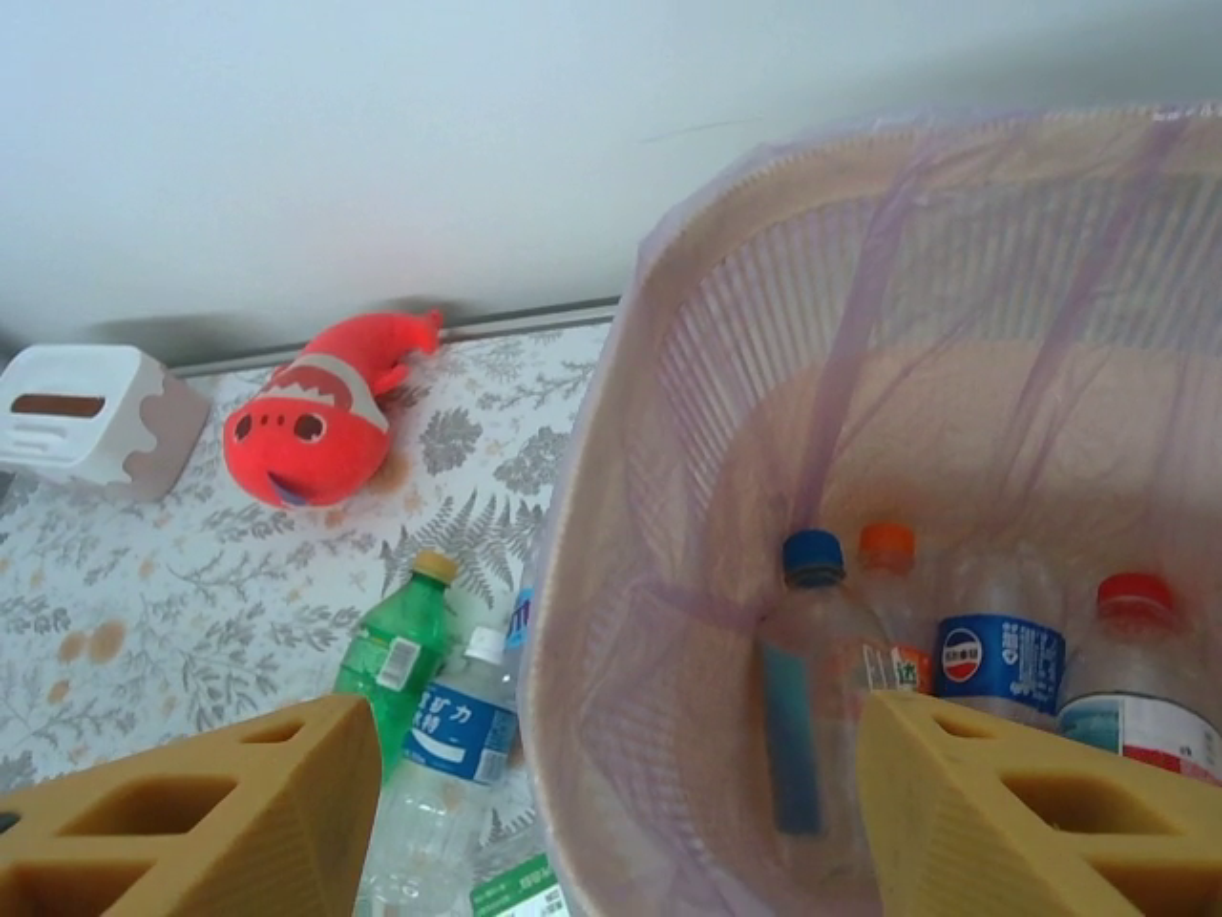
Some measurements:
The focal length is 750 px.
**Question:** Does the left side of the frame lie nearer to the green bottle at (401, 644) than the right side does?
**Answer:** yes

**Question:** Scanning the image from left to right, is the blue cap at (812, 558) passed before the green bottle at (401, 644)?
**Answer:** no

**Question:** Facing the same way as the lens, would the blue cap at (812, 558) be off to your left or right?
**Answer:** right

